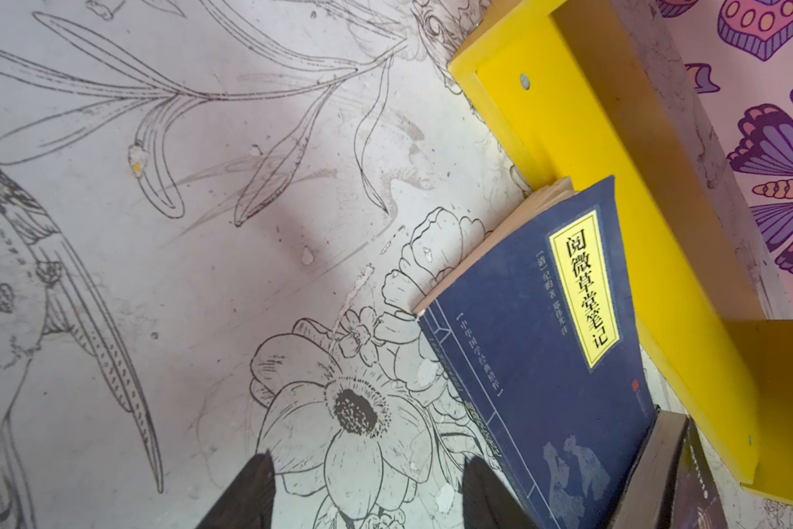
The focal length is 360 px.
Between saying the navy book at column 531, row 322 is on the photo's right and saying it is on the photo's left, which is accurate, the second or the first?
the first
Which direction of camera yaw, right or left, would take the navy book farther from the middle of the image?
left
